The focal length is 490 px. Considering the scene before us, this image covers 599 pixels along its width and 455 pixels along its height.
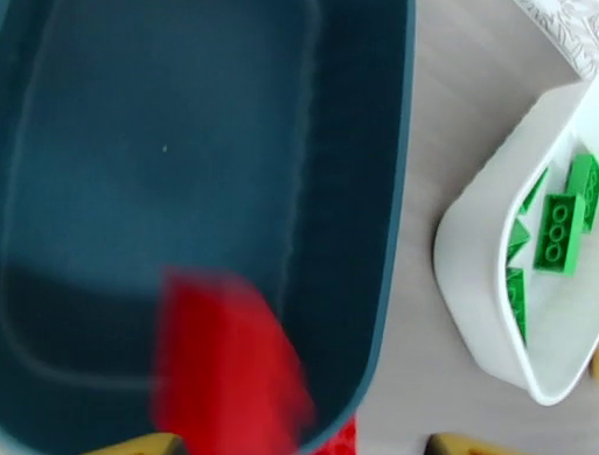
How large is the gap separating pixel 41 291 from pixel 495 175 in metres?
0.251

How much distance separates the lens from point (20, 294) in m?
0.175

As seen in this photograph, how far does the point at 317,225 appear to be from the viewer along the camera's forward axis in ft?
0.751

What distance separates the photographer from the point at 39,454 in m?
0.124

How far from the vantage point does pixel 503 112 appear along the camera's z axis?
336 millimetres

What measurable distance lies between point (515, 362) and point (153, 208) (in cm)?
21.3

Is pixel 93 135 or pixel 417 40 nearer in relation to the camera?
pixel 93 135

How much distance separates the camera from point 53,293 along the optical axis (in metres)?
0.183

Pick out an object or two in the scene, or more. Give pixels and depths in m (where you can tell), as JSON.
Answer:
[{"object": "container floor", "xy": [158, 93], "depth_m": 0.205}, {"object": "blurred red lego", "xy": [228, 373]}]

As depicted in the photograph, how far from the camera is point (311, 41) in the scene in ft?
0.787

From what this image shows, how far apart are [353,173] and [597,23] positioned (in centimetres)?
33.5

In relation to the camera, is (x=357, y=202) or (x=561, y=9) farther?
(x=561, y=9)

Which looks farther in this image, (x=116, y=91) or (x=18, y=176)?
(x=116, y=91)

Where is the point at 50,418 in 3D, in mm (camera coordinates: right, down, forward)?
(-90, 69, 151)

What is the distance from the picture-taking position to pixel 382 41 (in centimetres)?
20.7

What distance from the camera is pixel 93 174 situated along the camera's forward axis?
191mm

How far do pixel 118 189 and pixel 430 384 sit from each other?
9.03 inches

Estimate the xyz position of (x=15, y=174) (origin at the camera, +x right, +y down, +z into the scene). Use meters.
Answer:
(-0.113, -0.021, 0.172)
